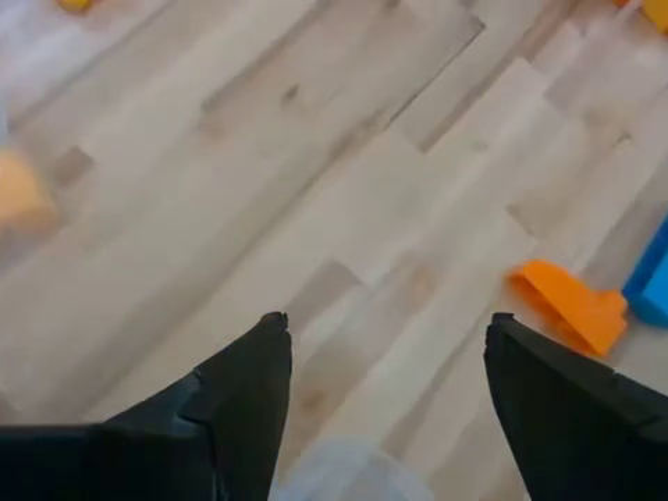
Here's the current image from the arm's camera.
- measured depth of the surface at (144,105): 39.5 cm
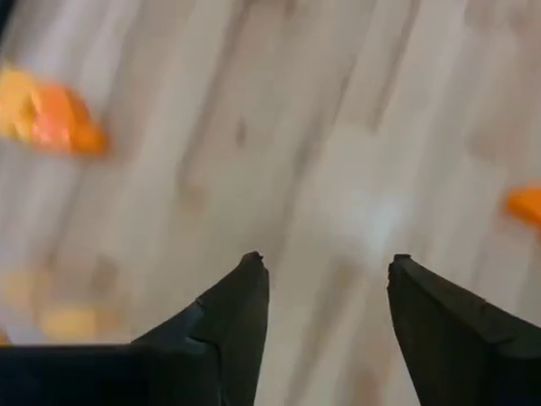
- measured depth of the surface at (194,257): 36.5 cm
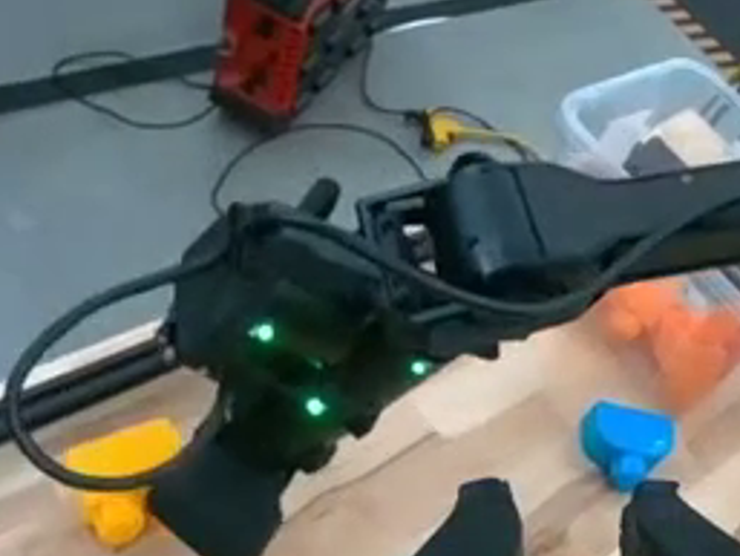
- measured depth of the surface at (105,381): 62.4 cm
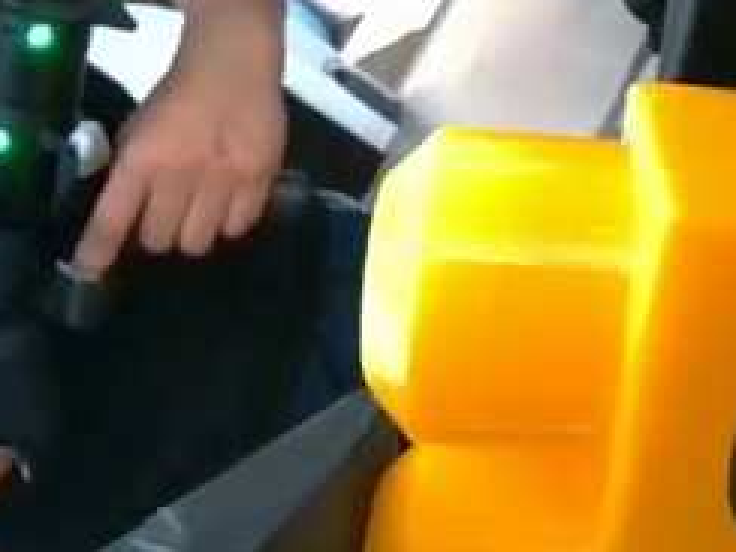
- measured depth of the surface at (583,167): 8.0 cm
